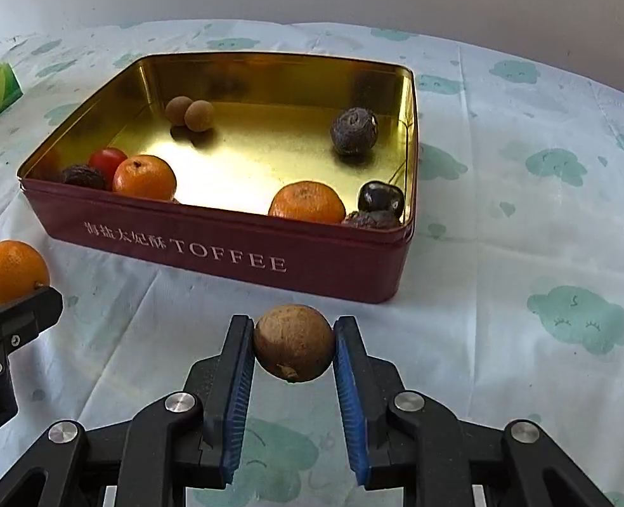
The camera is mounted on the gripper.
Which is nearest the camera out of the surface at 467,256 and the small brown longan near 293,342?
The surface at 467,256 and the small brown longan near 293,342 differ in depth, and the closer of them is the small brown longan near 293,342.

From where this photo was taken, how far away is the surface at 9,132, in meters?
The distance between the lens and the surface at 9,132 is 0.32 meters.

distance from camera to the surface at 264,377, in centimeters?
From the viewpoint of this photo, the surface at 264,377 is 17 centimeters away.

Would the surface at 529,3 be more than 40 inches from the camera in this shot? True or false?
False.

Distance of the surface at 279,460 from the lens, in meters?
The estimated depth of the surface at 279,460 from the camera is 0.15 meters.

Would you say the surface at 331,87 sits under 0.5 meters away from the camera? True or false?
True.

